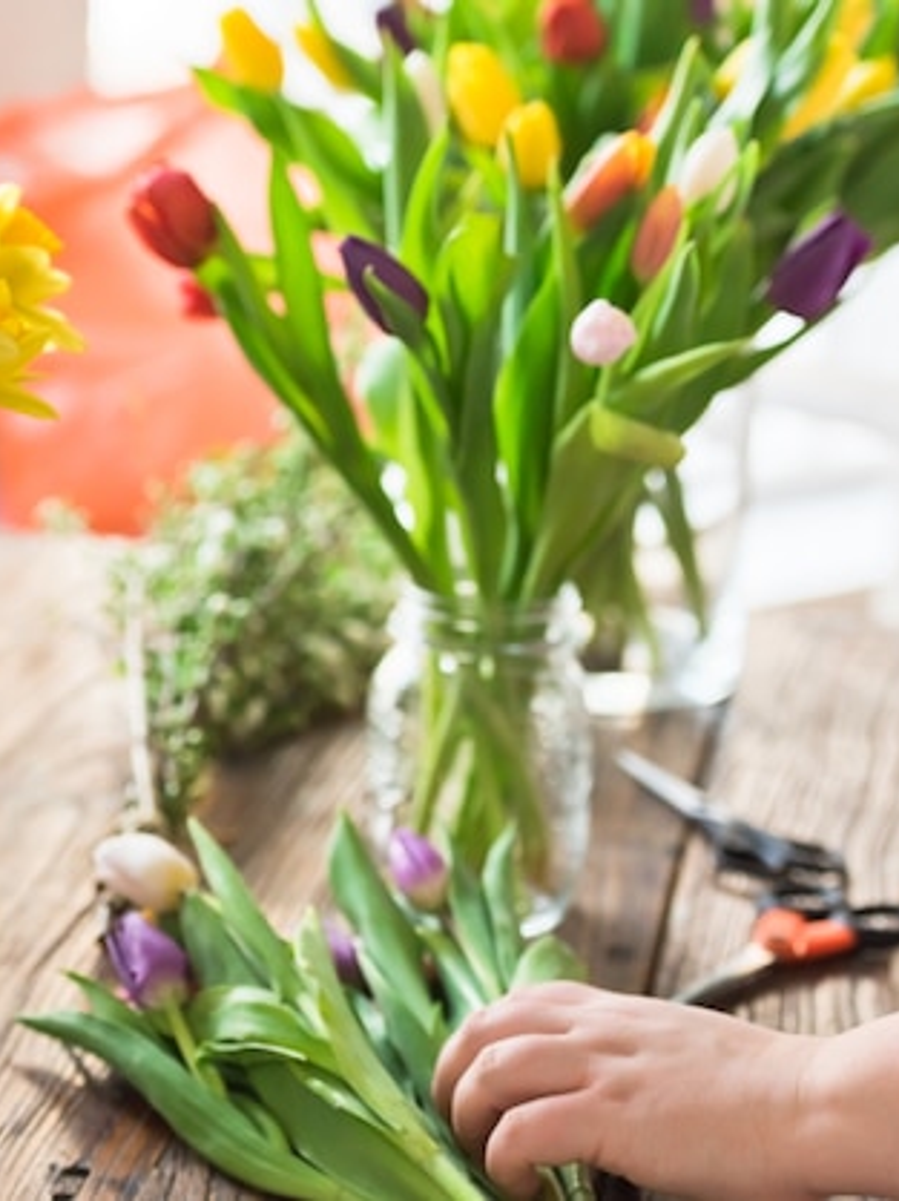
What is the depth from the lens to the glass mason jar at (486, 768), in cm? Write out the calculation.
Edges: (530, 609), (530, 936)
Physical span across the line of sight ≈ 15.7 cm
Span in pixels = 936 - 609 = 327 px
Focal length ≈ 2390 px
Depth = focal length · physical span / span in pixels = 2390 · 15.7 / 327 = 114.7 cm
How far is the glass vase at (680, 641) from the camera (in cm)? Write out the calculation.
Edges: (743, 387), (632, 720)
Physical span across the line of sight ≈ 21.4 cm
Span in pixels = √((743 - 632)² + (720 - 387)²) = 351 px
Depth = focal length · physical span / span in pixels = 2390 · 21.4 / 351 = 145.7 cm
